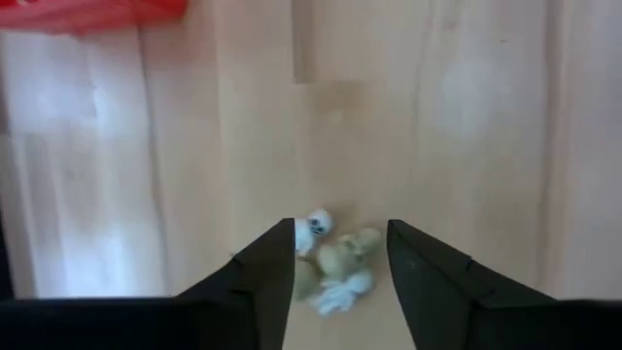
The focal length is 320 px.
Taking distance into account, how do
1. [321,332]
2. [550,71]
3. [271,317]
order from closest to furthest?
1. [271,317]
2. [550,71]
3. [321,332]

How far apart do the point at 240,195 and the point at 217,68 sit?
72 millimetres

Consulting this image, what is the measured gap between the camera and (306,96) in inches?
6.49

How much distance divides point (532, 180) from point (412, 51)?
8.2cm

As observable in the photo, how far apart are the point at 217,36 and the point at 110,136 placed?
0.313 feet

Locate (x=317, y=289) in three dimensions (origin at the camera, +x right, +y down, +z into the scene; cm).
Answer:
(0.2, 6.0, 17.0)

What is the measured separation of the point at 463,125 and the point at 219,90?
12.9 cm

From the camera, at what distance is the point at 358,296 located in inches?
6.82

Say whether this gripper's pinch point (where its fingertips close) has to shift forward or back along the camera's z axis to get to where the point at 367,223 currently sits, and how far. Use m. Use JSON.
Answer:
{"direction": "forward", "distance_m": 0.057}

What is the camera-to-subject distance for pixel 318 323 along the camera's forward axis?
182mm

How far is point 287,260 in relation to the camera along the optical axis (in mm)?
84

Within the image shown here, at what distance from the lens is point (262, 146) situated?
0.572 ft

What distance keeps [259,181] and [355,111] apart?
2.56 inches

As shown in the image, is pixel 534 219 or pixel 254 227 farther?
pixel 254 227

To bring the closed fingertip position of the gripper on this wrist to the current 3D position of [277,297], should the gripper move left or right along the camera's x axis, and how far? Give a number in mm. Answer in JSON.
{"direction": "left", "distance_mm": 19}

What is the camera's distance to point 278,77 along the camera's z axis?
167 millimetres

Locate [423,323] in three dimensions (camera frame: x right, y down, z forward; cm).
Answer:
(2.8, 3.7, 7.9)

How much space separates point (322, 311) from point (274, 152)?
90 millimetres

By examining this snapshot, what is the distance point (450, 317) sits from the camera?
0.067 metres

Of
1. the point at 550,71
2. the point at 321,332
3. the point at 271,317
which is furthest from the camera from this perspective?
the point at 321,332

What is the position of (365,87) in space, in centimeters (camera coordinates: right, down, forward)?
(2.6, -4.5, 15.7)

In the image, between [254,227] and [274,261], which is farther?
[254,227]

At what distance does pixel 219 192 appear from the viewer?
7.29 inches

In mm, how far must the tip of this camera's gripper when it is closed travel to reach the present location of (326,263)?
64

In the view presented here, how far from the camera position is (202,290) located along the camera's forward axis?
0.060 m

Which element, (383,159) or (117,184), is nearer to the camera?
(383,159)

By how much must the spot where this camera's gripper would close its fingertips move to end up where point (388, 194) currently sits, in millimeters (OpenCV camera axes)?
(28, -10, 53)
